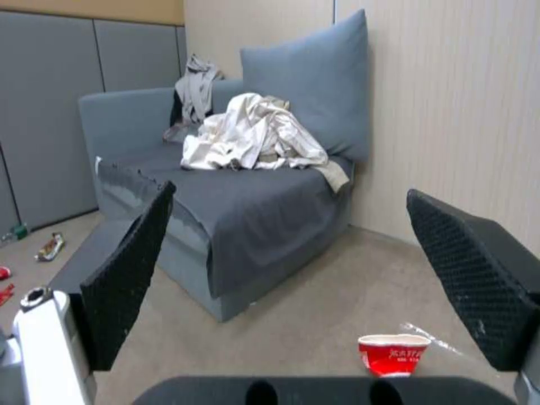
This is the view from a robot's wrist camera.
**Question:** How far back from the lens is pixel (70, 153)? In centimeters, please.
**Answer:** 161.9 centimetres

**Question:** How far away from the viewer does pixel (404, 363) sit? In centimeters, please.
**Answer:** 61.4 centimetres

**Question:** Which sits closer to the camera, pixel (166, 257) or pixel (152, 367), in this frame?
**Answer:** pixel (152, 367)

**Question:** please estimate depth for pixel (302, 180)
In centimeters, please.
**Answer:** 94.3 centimetres

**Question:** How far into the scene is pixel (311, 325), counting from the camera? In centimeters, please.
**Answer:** 79.3 centimetres

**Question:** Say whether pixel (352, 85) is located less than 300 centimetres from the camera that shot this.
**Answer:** yes

